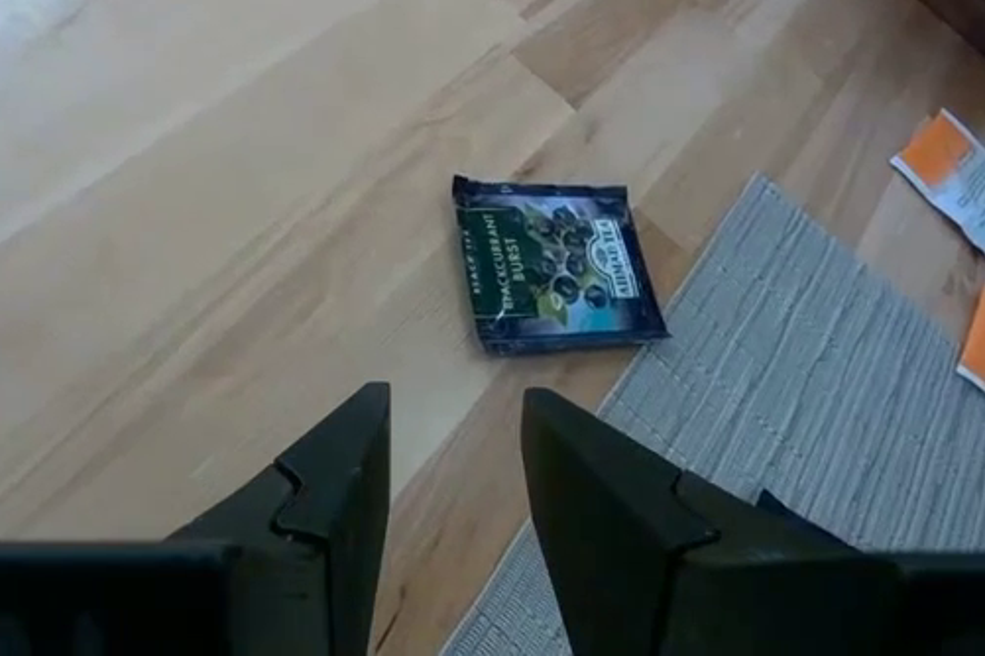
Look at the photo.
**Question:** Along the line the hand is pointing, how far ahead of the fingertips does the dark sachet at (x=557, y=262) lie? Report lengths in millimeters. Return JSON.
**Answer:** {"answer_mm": 122}

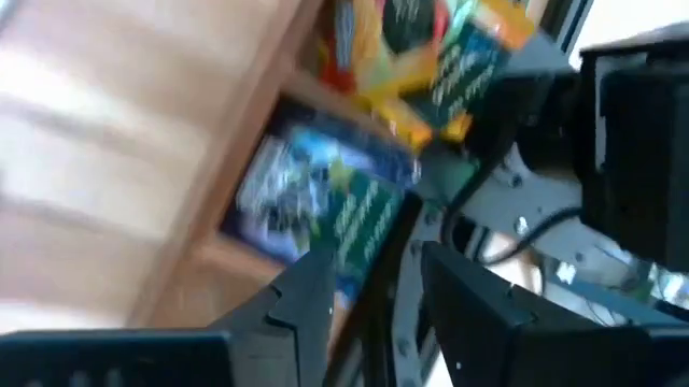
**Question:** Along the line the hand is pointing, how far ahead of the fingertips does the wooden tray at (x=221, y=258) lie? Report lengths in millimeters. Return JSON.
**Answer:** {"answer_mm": 31}

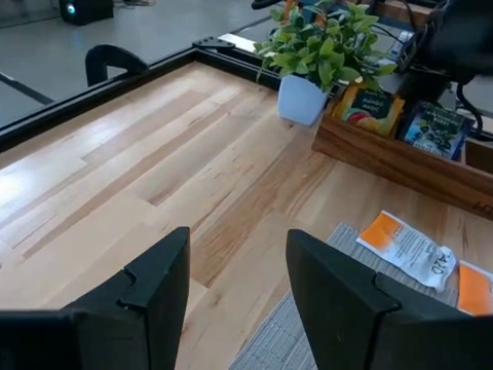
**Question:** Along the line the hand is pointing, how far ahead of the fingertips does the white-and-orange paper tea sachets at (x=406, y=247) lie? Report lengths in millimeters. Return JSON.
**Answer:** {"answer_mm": 188}

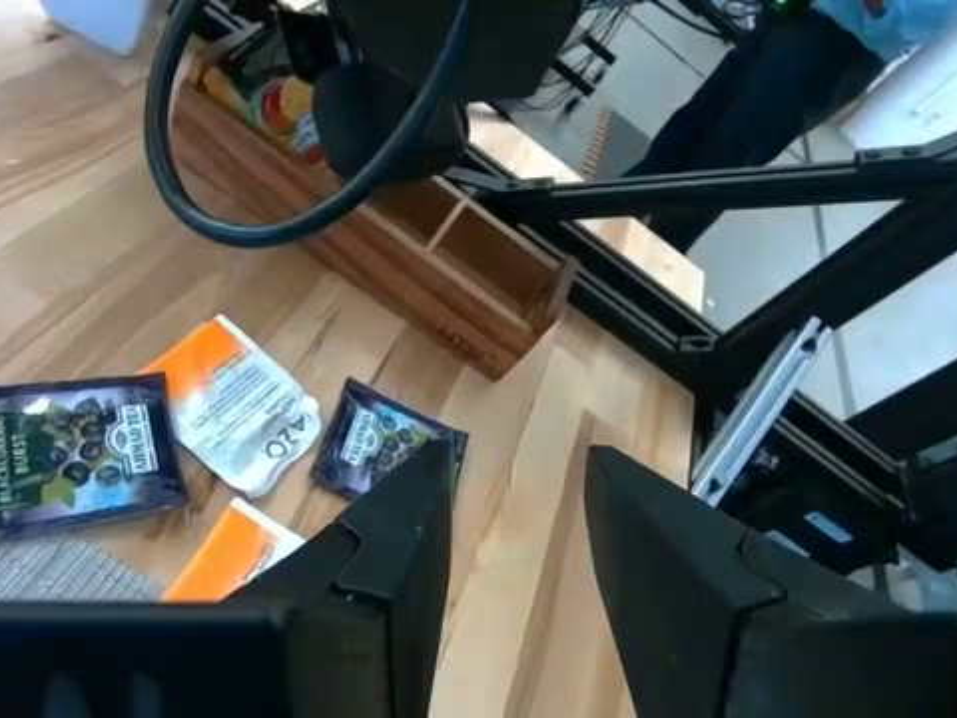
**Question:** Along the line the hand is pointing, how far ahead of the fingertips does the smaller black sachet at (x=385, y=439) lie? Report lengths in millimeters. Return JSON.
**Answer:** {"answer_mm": 208}

